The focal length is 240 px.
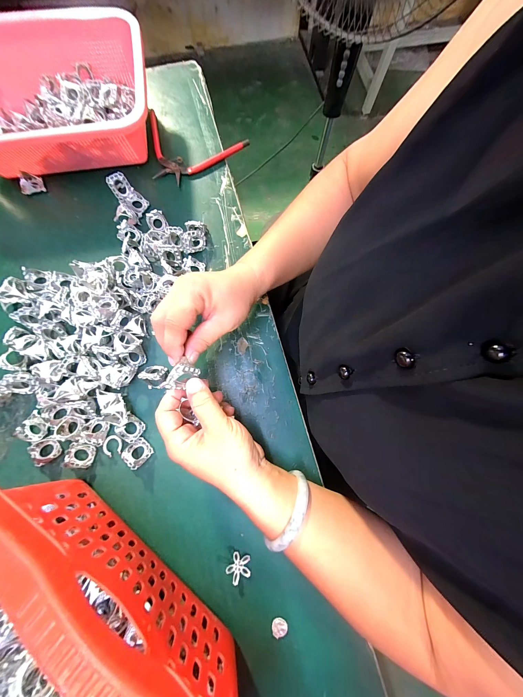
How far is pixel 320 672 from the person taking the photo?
23.5 cm

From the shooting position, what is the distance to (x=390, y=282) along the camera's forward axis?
0.526 feet

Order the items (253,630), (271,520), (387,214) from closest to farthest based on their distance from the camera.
1. (387,214)
2. (271,520)
3. (253,630)

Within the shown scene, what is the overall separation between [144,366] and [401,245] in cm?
29.0

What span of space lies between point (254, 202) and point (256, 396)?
1.220m

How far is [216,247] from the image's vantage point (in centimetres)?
33.8

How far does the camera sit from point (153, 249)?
314 millimetres

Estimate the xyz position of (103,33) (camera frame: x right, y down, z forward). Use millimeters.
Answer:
(-217, -432, 330)

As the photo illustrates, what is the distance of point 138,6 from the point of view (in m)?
1.170

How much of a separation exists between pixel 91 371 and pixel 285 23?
2347 millimetres

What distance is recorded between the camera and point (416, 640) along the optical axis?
0.186 meters

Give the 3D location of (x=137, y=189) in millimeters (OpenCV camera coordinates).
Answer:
(-184, -236, 356)

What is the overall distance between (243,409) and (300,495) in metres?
0.111

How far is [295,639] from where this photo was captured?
240 mm

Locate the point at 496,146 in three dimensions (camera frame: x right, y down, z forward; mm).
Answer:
(121, -104, 123)

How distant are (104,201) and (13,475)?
0.369 meters

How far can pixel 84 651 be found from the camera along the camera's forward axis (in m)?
0.116

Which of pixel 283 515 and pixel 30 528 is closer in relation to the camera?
pixel 30 528

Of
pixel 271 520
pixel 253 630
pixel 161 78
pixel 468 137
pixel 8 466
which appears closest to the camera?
pixel 468 137

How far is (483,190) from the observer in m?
0.126

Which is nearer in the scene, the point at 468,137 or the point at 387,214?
the point at 468,137

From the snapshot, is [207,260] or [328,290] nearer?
[328,290]

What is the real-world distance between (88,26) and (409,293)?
54.3 centimetres
